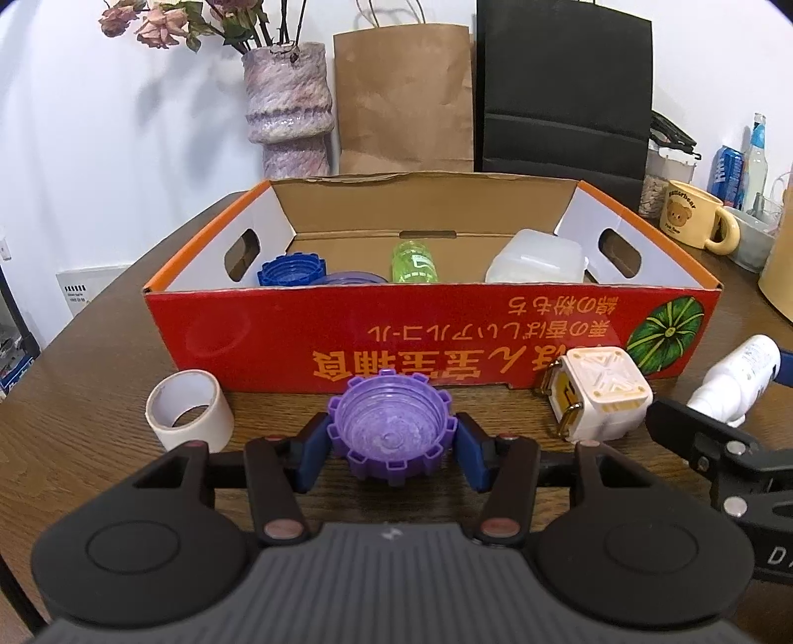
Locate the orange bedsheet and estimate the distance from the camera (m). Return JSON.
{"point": null, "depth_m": null}
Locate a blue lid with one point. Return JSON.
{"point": [290, 273]}
